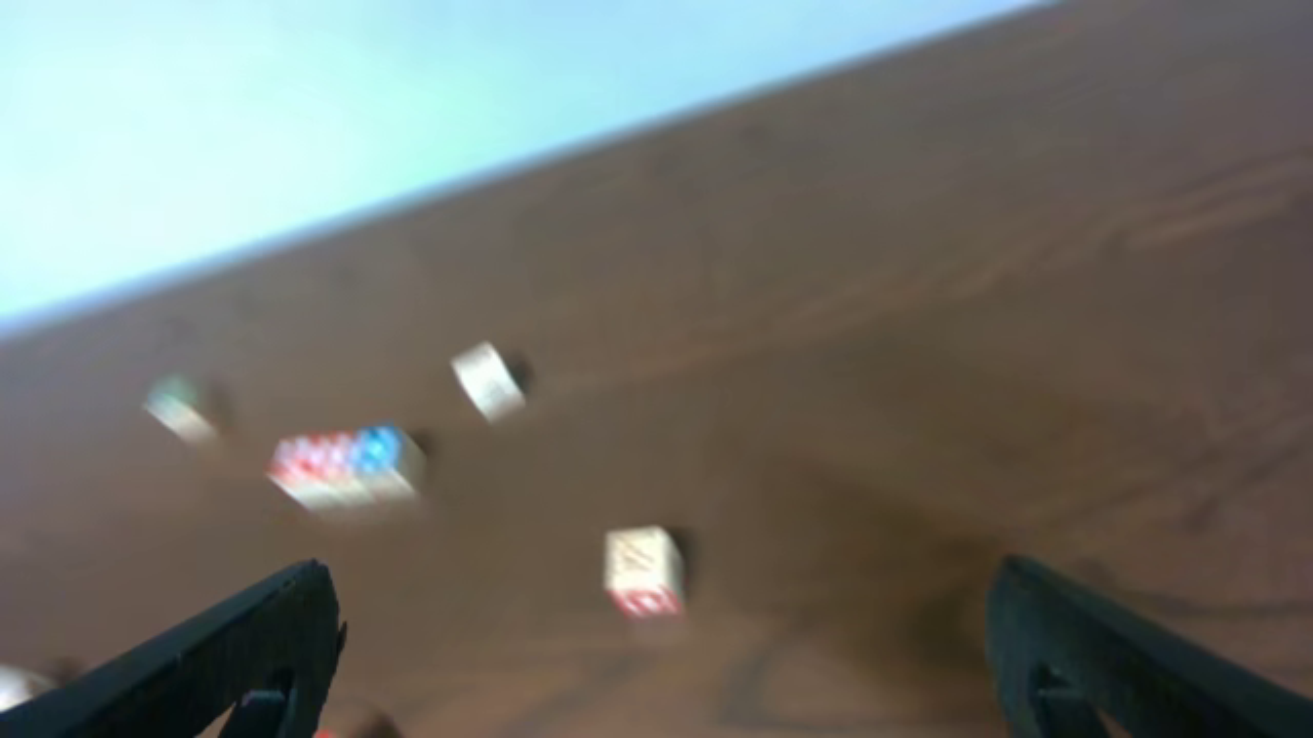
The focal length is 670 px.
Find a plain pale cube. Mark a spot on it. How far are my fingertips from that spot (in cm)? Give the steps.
Where the fingertips would meet: at (649, 610), depth ≈ 9.5 cm
Plain pale cube: at (481, 370), depth ≈ 45.3 cm
Forward = object depth - fingertip depth = 45.3 - 9.5 = 35.8 cm
Right of the fingertips ≈ -11.5 cm
Down from the fingertips ≈ -3.2 cm
Distance = sqrt(forward^2 + right^2 + down^2) = sqrt(35.8^2 + (-11.5)^2 + (-3.2)^2) = 37.7 cm
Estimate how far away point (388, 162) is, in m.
0.709
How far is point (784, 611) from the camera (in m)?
0.321
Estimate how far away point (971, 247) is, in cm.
44.5
